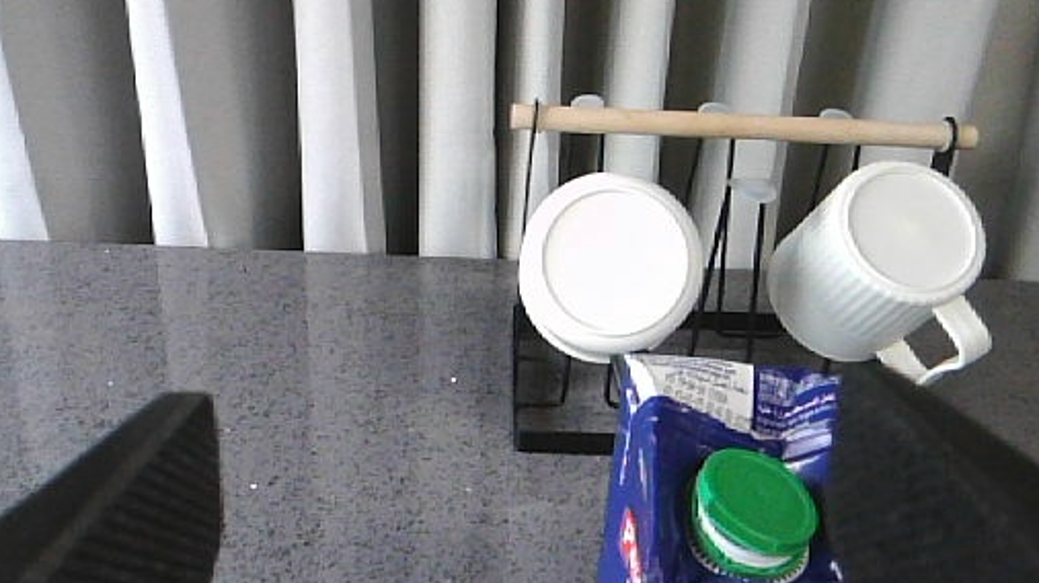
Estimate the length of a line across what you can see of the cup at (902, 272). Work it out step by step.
True size ≈ 11.1 cm
Edge pixels: (768, 281), (981, 268)
Size in pixels = √((981 − 768)² + (281 − 268)²) = 213 px
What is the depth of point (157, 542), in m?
0.088
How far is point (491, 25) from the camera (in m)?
0.645
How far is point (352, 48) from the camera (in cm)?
65.1
